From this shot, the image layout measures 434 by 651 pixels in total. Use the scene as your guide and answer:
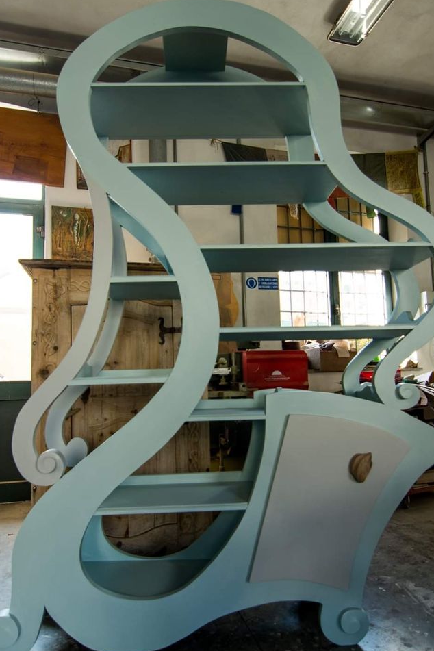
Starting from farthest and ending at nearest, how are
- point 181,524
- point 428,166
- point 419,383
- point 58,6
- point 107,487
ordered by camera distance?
point 428,166 > point 419,383 > point 58,6 > point 181,524 > point 107,487

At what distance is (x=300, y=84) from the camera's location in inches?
55.4

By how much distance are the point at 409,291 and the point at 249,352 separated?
5.76 feet

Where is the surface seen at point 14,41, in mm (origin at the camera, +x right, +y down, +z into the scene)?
(-1514, -2120, 3314)

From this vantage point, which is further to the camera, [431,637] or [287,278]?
[287,278]

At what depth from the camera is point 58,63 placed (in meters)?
3.35

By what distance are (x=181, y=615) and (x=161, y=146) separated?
3.46m

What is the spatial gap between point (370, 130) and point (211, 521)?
4.27 meters

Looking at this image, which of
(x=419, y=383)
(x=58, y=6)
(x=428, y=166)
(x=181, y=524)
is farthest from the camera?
(x=428, y=166)

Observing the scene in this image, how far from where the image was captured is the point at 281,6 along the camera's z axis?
10.1 feet

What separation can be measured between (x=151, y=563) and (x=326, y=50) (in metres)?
3.84

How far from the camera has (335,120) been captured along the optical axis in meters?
1.45

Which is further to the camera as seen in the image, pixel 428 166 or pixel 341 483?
pixel 428 166

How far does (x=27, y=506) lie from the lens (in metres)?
3.26

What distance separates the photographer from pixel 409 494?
310cm

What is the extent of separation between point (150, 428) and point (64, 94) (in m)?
1.09

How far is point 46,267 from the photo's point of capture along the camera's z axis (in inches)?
78.6

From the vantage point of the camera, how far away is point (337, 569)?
1.42 meters

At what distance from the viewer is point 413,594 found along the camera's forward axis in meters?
1.79

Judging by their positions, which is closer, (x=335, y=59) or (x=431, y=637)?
(x=431, y=637)

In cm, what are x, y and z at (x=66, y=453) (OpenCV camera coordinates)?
(-54, 46, 160)

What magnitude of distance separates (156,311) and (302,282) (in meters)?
3.02

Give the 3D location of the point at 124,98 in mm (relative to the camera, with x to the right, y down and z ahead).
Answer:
(-300, -736, 1433)
